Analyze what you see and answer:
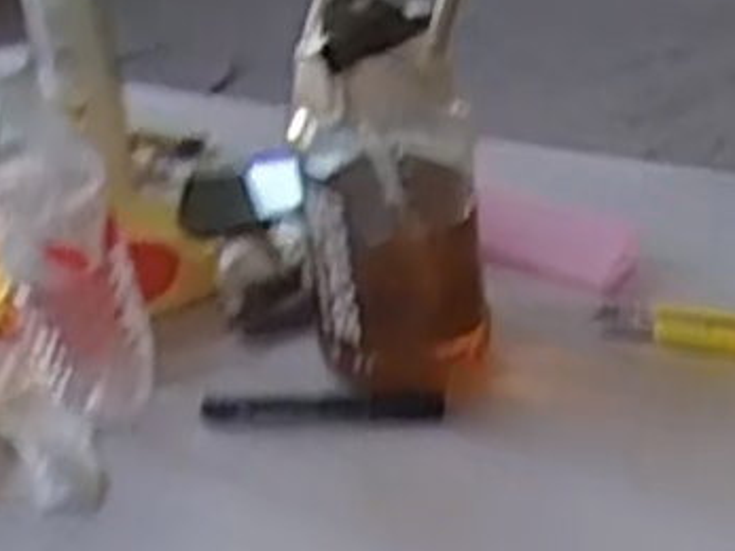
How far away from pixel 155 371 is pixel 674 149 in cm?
187.5

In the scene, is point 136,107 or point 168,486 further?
point 136,107

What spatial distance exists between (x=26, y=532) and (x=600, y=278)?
38.6 centimetres

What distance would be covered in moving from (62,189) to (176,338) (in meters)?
0.146

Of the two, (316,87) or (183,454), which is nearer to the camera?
(316,87)

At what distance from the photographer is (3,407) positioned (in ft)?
3.173

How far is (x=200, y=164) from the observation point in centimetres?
121.5

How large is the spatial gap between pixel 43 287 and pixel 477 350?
269 millimetres

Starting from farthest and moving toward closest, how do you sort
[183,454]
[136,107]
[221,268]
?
1. [136,107]
2. [221,268]
3. [183,454]

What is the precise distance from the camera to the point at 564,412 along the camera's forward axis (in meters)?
0.935

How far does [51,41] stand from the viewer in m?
1.066

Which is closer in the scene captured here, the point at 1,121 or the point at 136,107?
the point at 1,121

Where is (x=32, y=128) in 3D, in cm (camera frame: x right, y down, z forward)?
(-18.2, -8.1, 88.3)

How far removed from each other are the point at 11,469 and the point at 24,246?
13.3cm

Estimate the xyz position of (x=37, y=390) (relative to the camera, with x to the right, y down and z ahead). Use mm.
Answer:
(-197, 69, 968)

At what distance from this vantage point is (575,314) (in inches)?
40.12

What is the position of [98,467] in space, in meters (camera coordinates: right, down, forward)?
(-0.154, 0.111, 0.931)

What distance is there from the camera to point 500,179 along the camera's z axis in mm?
1086

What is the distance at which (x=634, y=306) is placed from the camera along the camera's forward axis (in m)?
1.013

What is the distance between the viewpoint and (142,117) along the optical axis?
122.1cm

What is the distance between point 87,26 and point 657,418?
452 millimetres

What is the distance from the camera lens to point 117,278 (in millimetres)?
943

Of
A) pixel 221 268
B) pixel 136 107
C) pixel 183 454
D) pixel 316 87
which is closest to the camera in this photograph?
pixel 316 87
